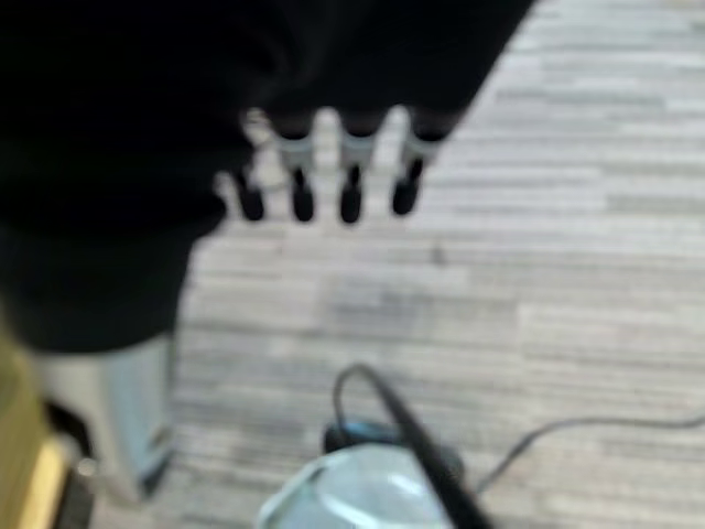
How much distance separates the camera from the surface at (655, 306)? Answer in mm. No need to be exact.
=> around 528 millimeters
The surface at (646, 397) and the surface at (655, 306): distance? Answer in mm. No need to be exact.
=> around 140 millimeters
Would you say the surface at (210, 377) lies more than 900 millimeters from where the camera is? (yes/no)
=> no
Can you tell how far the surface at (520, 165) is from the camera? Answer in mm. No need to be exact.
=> around 651 millimeters
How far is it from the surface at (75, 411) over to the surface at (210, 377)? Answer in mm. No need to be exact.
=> around 505 millimeters
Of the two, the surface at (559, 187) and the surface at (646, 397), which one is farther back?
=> the surface at (559, 187)
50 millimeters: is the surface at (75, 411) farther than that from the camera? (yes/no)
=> yes
